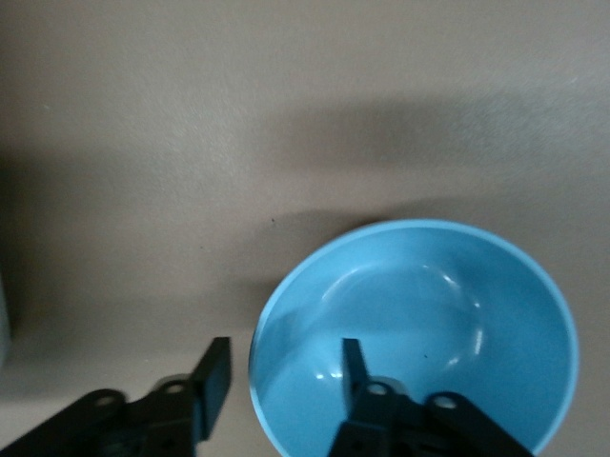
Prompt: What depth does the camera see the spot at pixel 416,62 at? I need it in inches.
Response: ~6.8 in.

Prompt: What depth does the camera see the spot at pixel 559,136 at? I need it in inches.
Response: ~7.0 in.

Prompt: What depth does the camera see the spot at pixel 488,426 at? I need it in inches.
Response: ~3.9 in.

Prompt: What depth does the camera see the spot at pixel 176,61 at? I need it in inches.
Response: ~6.8 in.

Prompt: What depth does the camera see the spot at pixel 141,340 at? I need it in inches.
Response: ~8.2 in.

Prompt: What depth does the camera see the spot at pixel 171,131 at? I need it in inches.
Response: ~7.1 in.

